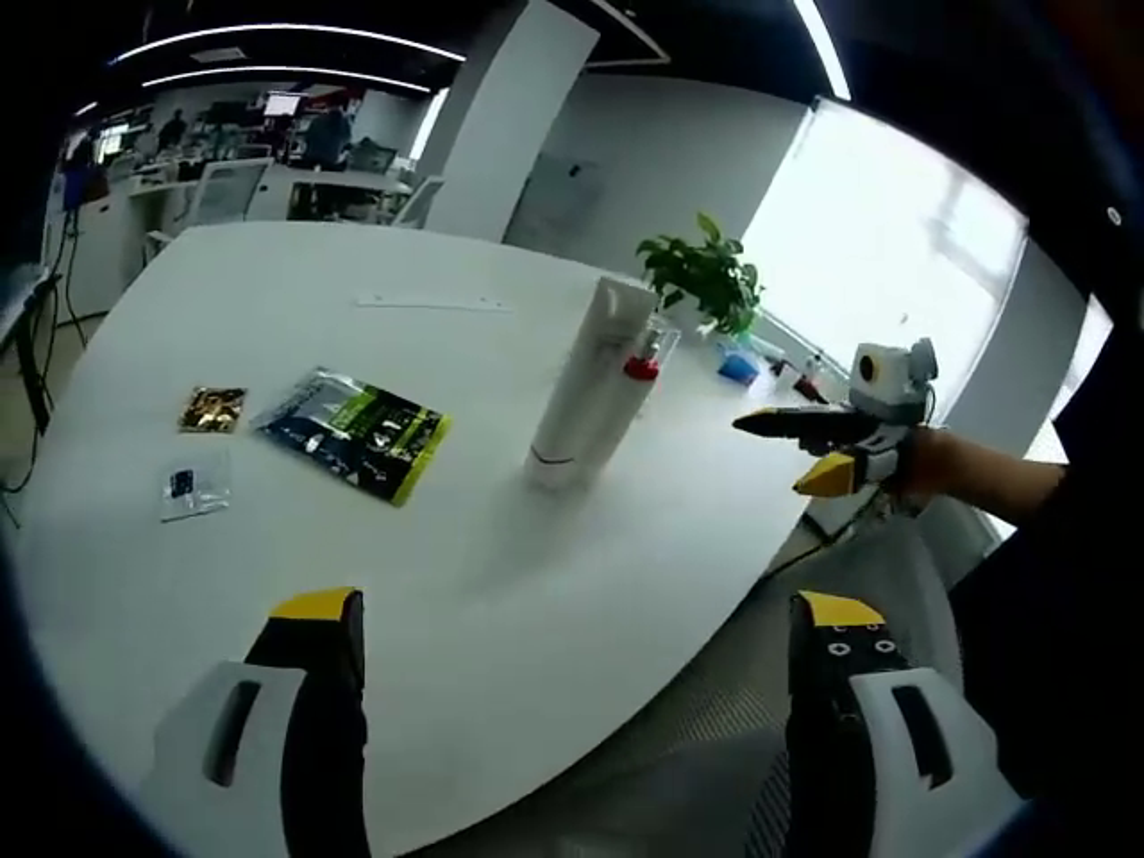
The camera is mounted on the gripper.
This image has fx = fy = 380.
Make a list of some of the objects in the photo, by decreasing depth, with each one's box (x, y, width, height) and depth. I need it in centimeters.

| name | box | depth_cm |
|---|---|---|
| gray mesh chair | [349, 138, 50, 37] | 252.3 |
| gray mesh chair | [391, 175, 54, 54] | 160.2 |
| green potted plant | [636, 213, 127, 123] | 94.5 |
| blue object | [719, 352, 41, 34] | 90.6 |
| white ruler | [356, 293, 157, 20] | 50.3 |
| black green snack packet | [254, 368, 196, 138] | 28.4 |
| white cylindrical bottle | [526, 277, 132, 213] | 24.6 |

